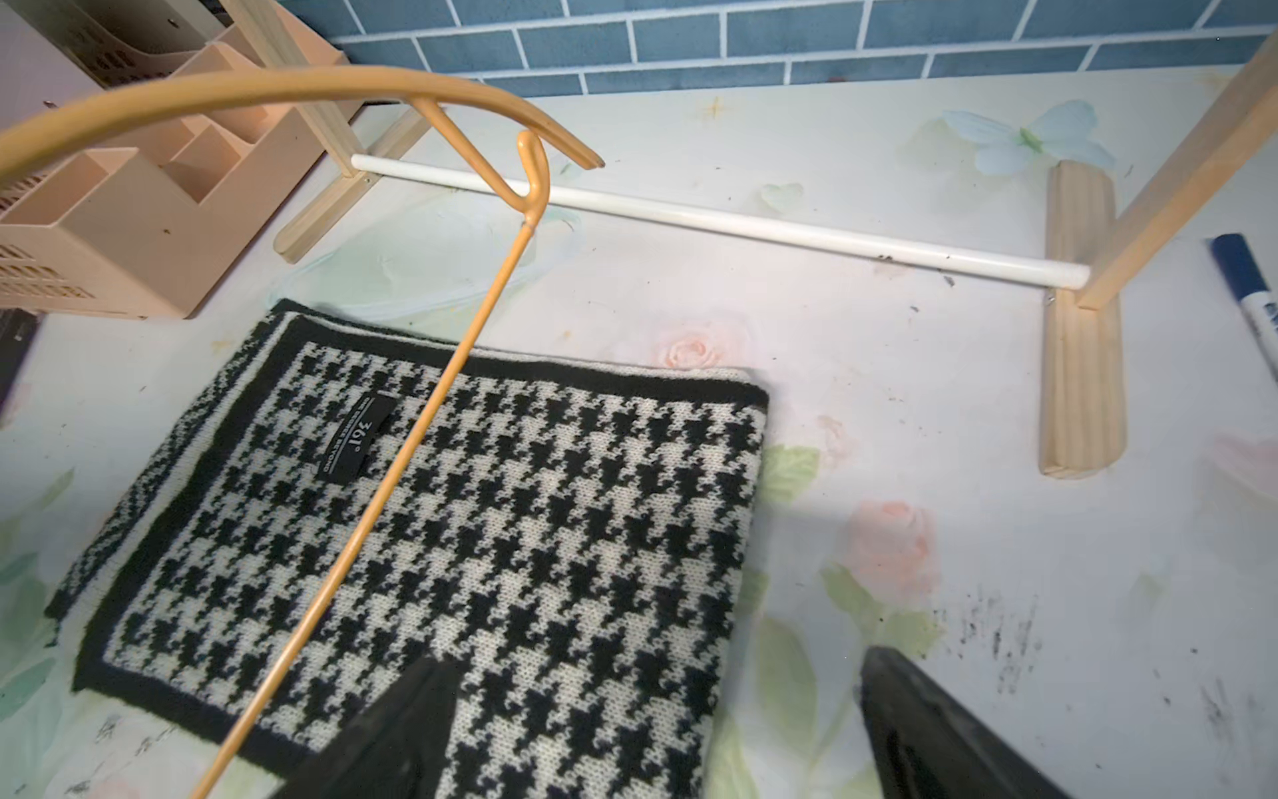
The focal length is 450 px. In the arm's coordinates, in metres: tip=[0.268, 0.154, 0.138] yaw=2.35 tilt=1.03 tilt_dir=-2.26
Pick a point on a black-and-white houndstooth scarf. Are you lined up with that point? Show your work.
Black-and-white houndstooth scarf: pixel (548, 561)
Spot straight below the gripper: (691, 694)
Error right in the picture ≈ -0.068 m
Error up in the picture ≈ 0.052 m
Picture right, in the arm's axes = (cos(yaw), sin(yaw)) = (cos(2.35), sin(2.35)) = (-0.703, 0.711)
Picture up, in the arm's axes = (-sin(yaw), cos(yaw)) = (-0.711, -0.703)
Move = error right × picture right + error up × picture up = -0.068 × (-0.703, 0.711) + 0.052 × (-0.711, -0.703) = (0.011, -0.085) m
Target = tip + move = (0.268, 0.154) + (0.011, -0.085) = (0.279, 0.069) m
Length of the move = √(0.011² + (-0.085)²) = 0.086 m
Lined up (within 0.02 m)? 0.086 ≥ 0.02, so no
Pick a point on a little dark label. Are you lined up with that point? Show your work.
Little dark label: pixel (348, 447)
Spot straight below the gripper: (691, 694)
Error right in the picture ≈ -0.198 m
Error up in the picture ≈ 0.117 m
Picture right, in the arm's axes = (cos(yaw), sin(yaw)) = (cos(2.35), sin(2.35)) = (-0.703, 0.711)
Picture up, in the arm's axes = (-sin(yaw), cos(yaw)) = (-0.711, -0.703)
Move = error right × picture right + error up × picture up = -0.198 × (-0.703, 0.711) + 0.117 × (-0.711, -0.703) = (0.056, -0.223) m
Target = tip + move = (0.268, 0.154) + (0.056, -0.223) = (0.324, -0.069) m
Length of the move = √(0.056² + (-0.223)²) = 0.230 m
Lined up (within 0.02 m)? 0.230 ≥ 0.02, so no
